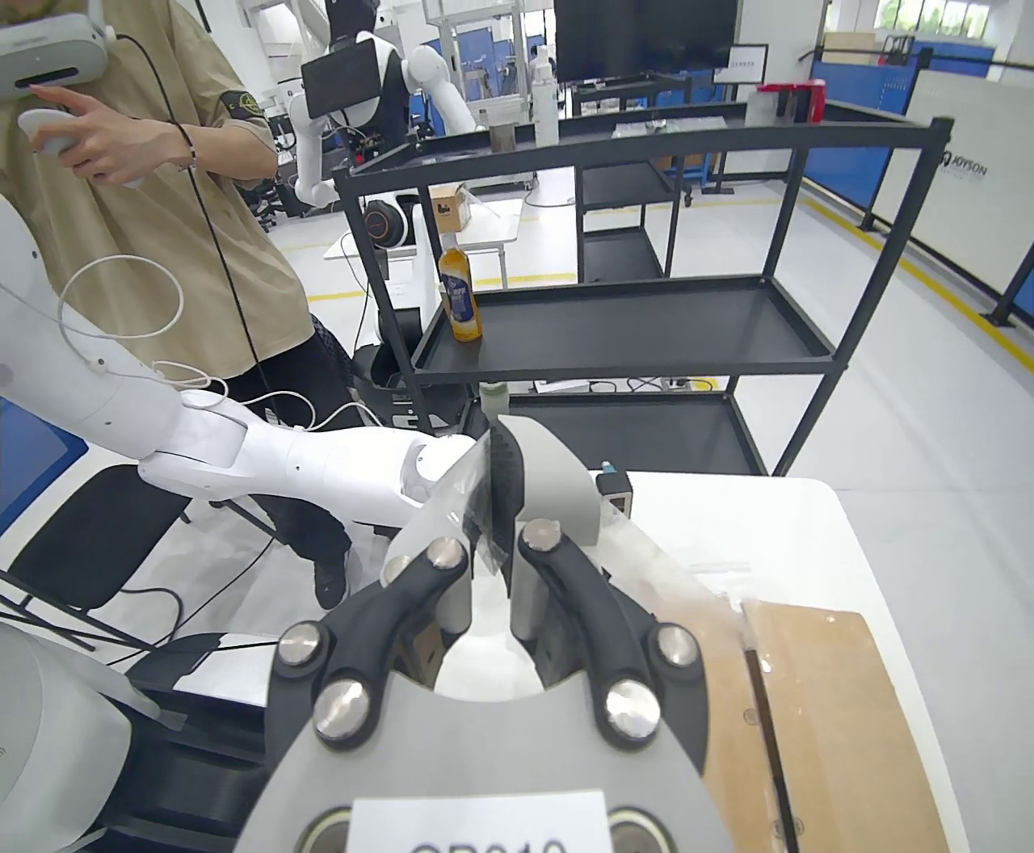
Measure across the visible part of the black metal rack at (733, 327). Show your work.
Actual span ~ 81.0 cm
Edges: (371, 289), (884, 289)
Span in pixels = 884 - 371 = 513 px
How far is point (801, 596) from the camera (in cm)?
48.9
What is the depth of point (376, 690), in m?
0.058
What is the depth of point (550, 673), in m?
0.084
